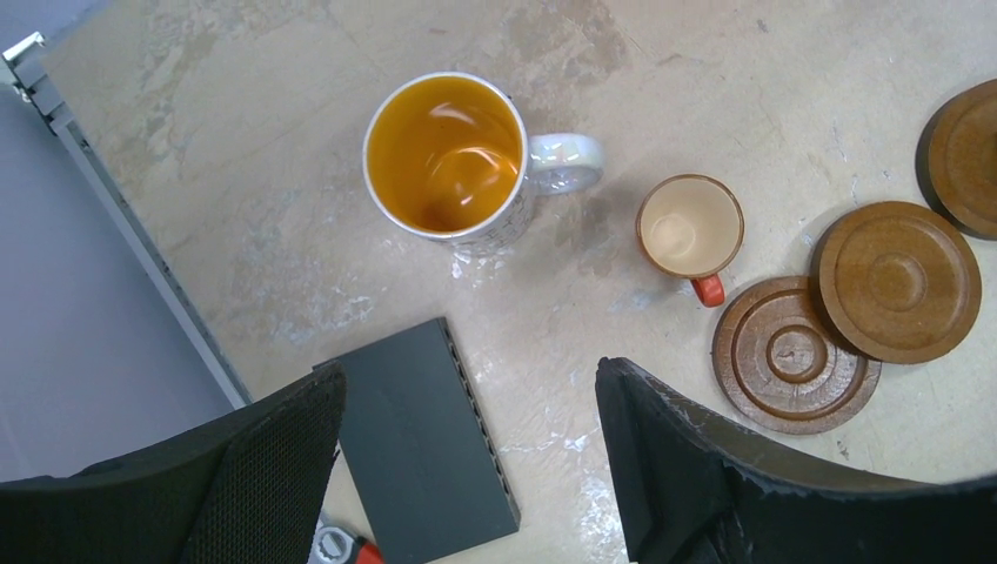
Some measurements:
To reach the horizontal middle of the picture, the mug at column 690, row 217 must slide left.
The vertical direction in the picture that takes the mug to the brown saucer at column 797, row 382 is down.
Measured against the mug, the dark block at column 420, row 455 falls to the left in the image.
Moving the dark block at column 420, row 455 over to the brown saucer at column 797, row 382 requires a horizontal shift in the frame to the right.
